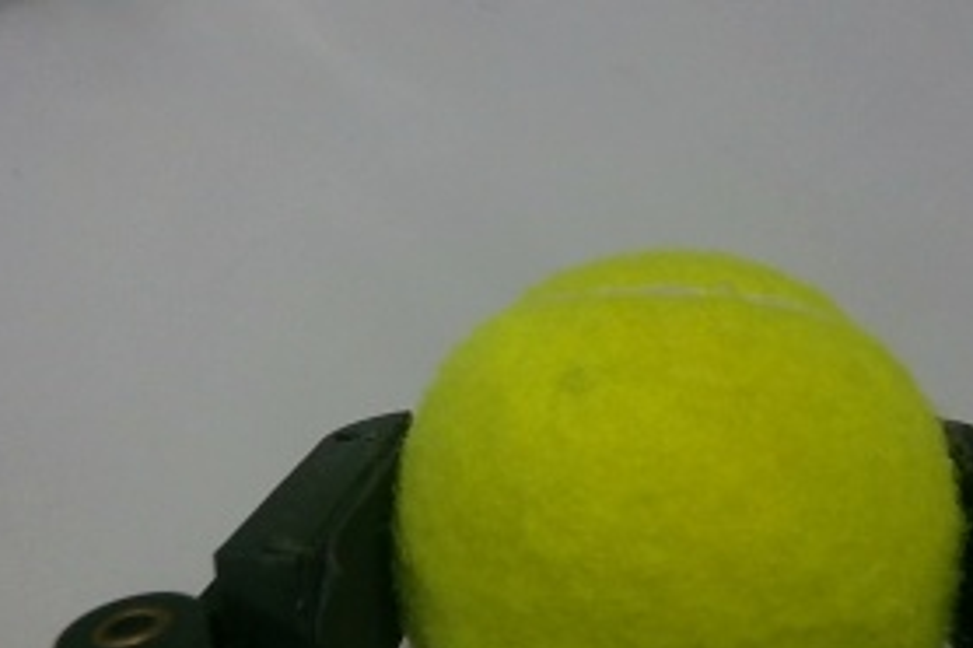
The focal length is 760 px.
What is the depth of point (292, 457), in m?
0.19
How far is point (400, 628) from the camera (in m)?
0.09
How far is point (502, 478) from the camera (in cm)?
7.3
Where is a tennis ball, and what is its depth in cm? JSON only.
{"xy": [677, 502], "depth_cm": 6.9}
